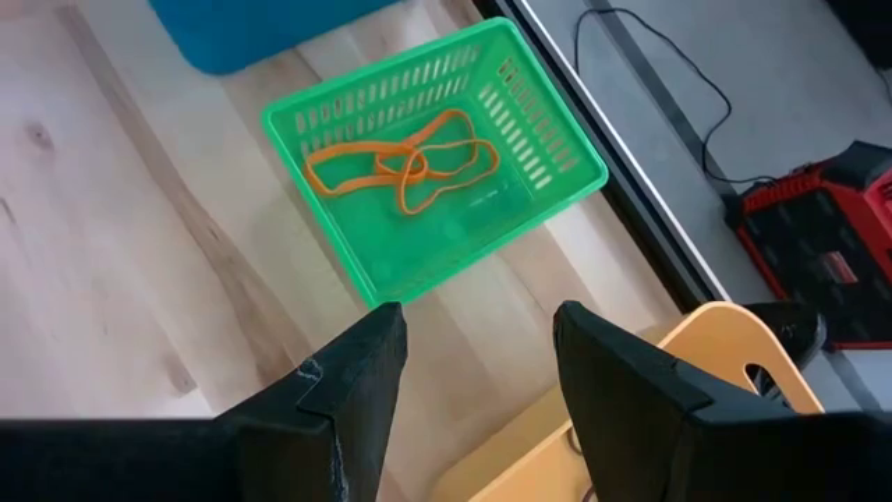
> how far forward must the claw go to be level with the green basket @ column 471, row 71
20.6 cm
